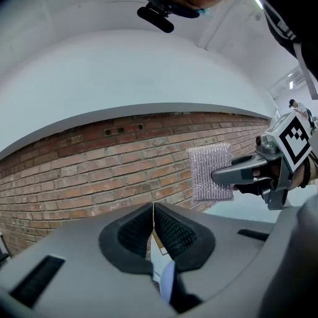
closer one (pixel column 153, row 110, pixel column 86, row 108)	Pixel column 86, row 108.
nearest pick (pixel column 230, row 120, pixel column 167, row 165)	Pixel column 167, row 165.
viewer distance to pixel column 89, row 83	15 inches.
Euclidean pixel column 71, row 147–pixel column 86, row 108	10 inches.
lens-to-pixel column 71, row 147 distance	17 inches.
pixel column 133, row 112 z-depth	19 inches.
